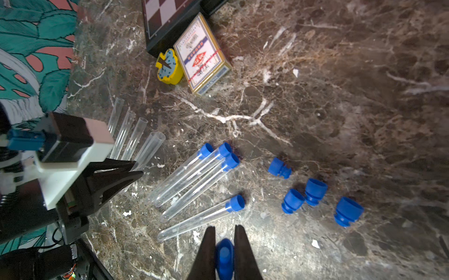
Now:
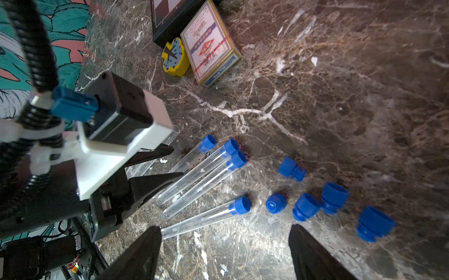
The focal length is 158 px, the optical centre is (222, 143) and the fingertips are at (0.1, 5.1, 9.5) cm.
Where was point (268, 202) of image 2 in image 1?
[260, 198]
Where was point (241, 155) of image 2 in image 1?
[235, 157]
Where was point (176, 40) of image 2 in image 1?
[170, 51]
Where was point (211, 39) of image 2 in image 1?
[203, 52]
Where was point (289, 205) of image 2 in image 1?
[279, 200]
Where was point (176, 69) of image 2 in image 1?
[170, 79]
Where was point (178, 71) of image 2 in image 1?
[172, 80]
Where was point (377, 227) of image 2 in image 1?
[350, 214]
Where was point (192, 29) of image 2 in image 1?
[185, 41]
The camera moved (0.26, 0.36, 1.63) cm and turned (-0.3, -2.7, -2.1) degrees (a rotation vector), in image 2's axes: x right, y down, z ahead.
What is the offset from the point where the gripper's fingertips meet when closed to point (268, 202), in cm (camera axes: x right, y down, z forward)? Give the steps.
Same point in image 1: (260, 198)
Lens distortion: small
With the camera's turn undone = (260, 198) rotated by (0.3, 2.7, 2.1) degrees = (266, 199)
Shift in y = 199 - 202 = -3 px, too small to triangulate
Depth ≈ 13.9 cm
Right of the camera ≈ 4.1 cm
Down from the camera ≈ 4.8 cm
From the fingertips = (right, down, depth) - fingertips = (4.1, 4.8, 13.9) - (0.1, 5.1, 9.5) = (4.0, -0.3, 4.4) cm
Between the fingers? no
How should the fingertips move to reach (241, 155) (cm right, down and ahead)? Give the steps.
Same point in image 1: (235, 157)
Lens distortion: small
With the camera's turn undone = (235, 157) rotated by (0.3, 2.7, 2.1) degrees = (242, 157)
Shift in y = 157 - 155 = 2 px, too small to triangulate
Depth ≈ 16.9 cm
Right of the camera = (x - centre x) * depth / focal length = (241 - 222) * 16.9 / 158 = 2.0 cm
Down from the camera = (y - centre y) * depth / focal length = (155 - 143) * 16.9 / 158 = 1.3 cm
From the fingertips = (right, down, depth) - fingertips = (2.0, 1.3, 16.9) - (0.1, 5.1, 9.5) = (1.9, -3.8, 7.4) cm
Between the fingers? no
